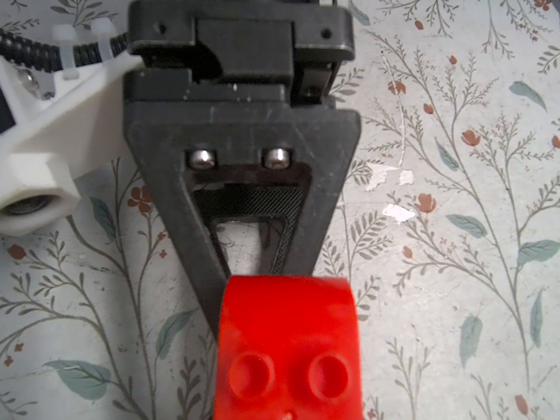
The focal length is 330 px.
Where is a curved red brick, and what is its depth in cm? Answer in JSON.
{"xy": [286, 404], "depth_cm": 6.9}
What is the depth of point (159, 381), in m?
0.16
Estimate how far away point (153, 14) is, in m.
0.10
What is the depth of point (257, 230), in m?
0.19
